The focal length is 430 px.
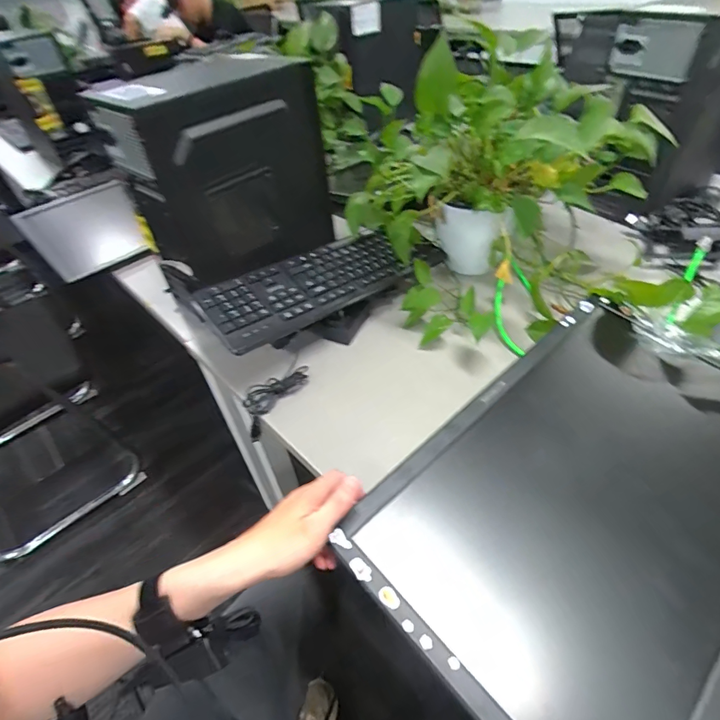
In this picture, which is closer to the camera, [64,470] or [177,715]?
[177,715]

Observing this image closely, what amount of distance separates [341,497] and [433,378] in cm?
30.3

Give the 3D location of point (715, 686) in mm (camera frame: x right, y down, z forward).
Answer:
(291, 268, 356)

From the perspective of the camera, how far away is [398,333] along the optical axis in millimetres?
715

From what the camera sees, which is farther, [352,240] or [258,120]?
[352,240]

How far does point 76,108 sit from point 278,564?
1416 mm

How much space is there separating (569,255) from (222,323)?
0.587 m

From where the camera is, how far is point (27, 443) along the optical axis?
4.930 ft

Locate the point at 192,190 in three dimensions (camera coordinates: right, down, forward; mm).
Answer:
(-236, -239, 612)

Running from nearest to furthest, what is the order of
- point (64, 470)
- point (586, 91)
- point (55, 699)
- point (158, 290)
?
point (55, 699) < point (586, 91) < point (158, 290) < point (64, 470)

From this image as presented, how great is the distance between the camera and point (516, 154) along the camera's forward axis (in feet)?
2.017

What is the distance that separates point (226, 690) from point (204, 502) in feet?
3.009

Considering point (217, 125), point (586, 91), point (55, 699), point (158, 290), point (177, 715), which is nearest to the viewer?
point (55, 699)

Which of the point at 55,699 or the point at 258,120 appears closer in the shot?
the point at 55,699

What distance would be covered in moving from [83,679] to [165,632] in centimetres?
8.2

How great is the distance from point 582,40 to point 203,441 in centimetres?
216.7

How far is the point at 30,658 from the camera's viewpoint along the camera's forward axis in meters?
0.361

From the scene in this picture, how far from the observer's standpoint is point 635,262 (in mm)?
744

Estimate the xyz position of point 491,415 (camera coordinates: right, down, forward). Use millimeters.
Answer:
(162, 68, 535)

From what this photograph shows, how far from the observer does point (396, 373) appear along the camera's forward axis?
68.9 centimetres

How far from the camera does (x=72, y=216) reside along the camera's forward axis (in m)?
1.089

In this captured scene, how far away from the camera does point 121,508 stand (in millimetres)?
1340

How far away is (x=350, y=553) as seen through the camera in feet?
1.399
